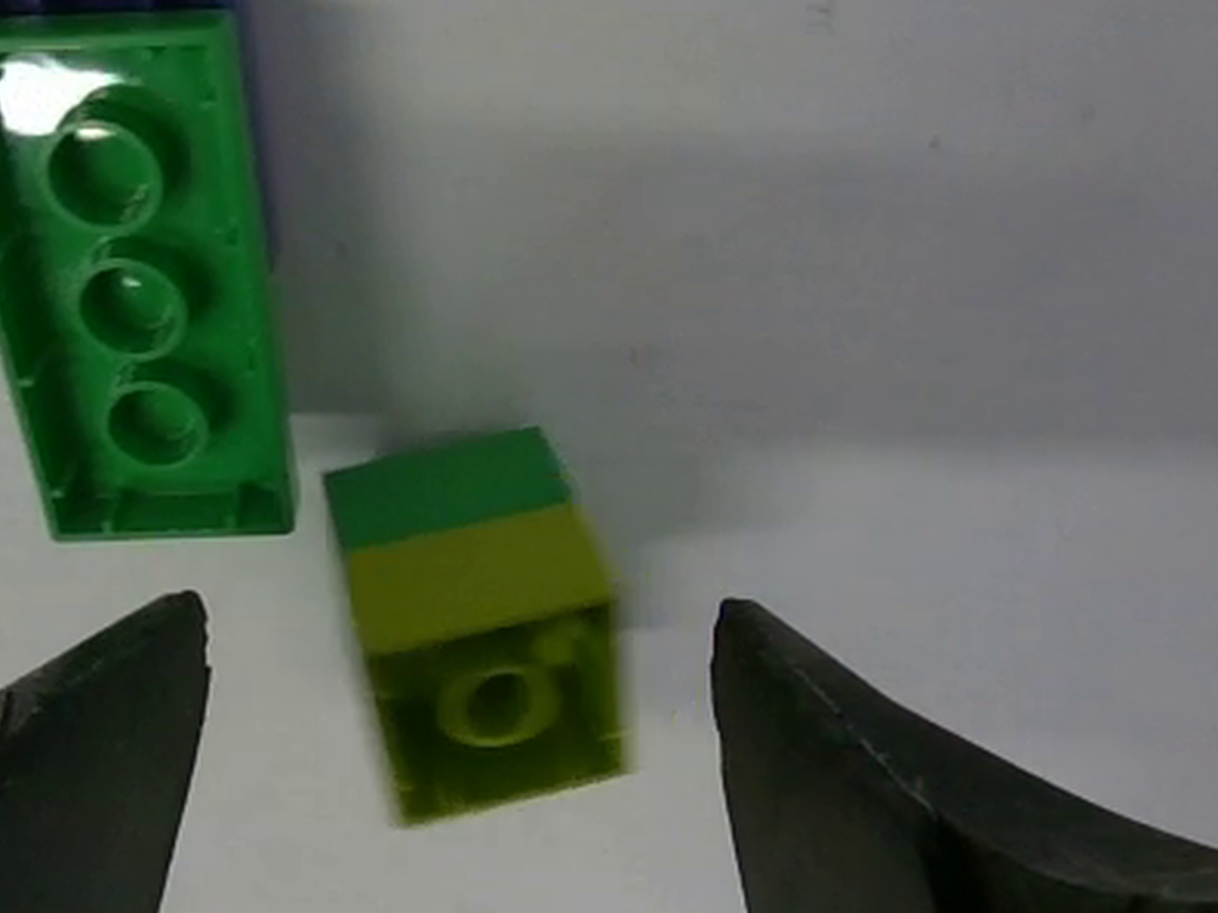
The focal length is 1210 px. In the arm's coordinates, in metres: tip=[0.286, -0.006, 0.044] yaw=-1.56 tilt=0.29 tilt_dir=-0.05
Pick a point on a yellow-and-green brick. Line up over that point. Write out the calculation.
Yellow-and-green brick: pixel (475, 668)
Spot straight below the gripper: (454, 622)
Offset right in the picture ~ 0.002 m
Offset up in the picture ~ 0.012 m (measured parallel to the ground, though from here the point appears below the landing spot)
Picture right, in the arm's axes = (cos(yaw), sin(yaw)) = (cos(-1.56), sin(-1.56)) = (0.011, -1.000)
Picture up, in the arm's axes = (-sin(yaw), cos(yaw)) = (1.000, 0.011)
Move = offset right * picture right + offset up * picture up = 0.002 * (0.011, -1.000) + 0.012 * (1.000, 0.011) = (0.012, -0.002) m
Goal = tip + move = (0.286, -0.006) + (0.012, -0.002) = (0.298, -0.008) m
Length of the move = sqrt(0.012**2 + (-0.002)**2) = 0.012 m
Lined up before the move (within 0.02 m)? 0.012 < 0.02, so yes
